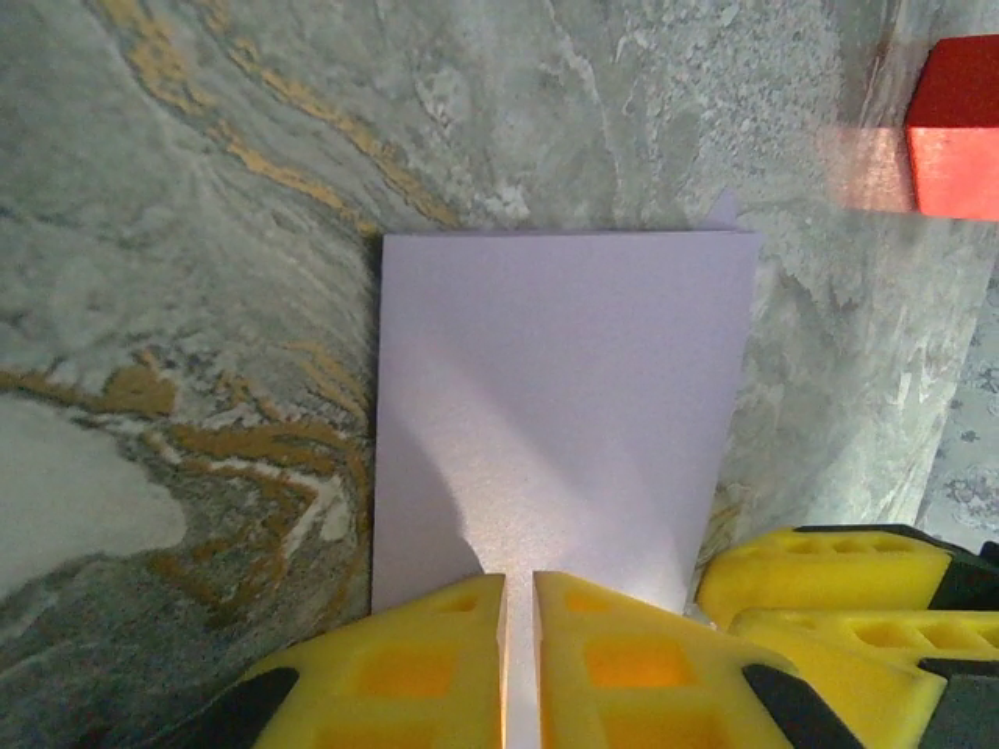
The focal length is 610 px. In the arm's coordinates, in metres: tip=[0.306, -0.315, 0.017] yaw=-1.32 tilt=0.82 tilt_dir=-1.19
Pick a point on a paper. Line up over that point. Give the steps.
Paper: at (559, 370)
Spot straight below the gripper: (498, 594)
Gap right in the picture ≈ 0.012 m
Gap up in the picture ≈ 0.034 m
Picture right, in the arm's axes = (cos(yaw), sin(yaw)) = (cos(-1.32), sin(-1.32)) = (0.248, -0.969)
Picture up, in the arm's axes = (-sin(yaw), cos(yaw)) = (0.969, 0.248)
Move = gap right × picture right + gap up × picture up = 0.012 × (0.248, -0.969) + 0.034 × (0.969, 0.248) = (0.036, -0.003) m
New position = tip + move = (0.306, -0.315) + (0.036, -0.003) = (0.342, -0.318) m
Length of the move = √(0.036² + (-0.003)²) = 0.036 m
Already lined up (within 0.02 m)? 0.036 ≥ 0.02, so no
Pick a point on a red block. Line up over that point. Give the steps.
Red block: at (952, 120)
Spot straight below the gripper: (498, 594)
Gap right in the picture ≈ 0.178 m
Gap up in the picture ≈ 0.073 m
Picture right, in the arm's axes = (cos(yaw), sin(yaw)) = (cos(-1.32), sin(-1.32)) = (0.248, -0.969)
Picture up, in the arm's axes = (-sin(yaw), cos(yaw)) = (0.969, 0.248)
Move = gap right × picture right + gap up × picture up = 0.178 × (0.248, -0.969) + 0.073 × (0.969, 0.248) = (0.115, -0.154) m
New position = tip + move = (0.306, -0.315) + (0.115, -0.154) = (0.421, -0.469) m
Length of the move = √(0.115² + (-0.154)²) = 0.192 m
Already lined up (within 0.02 m)? 0.192 ≥ 0.02, so no
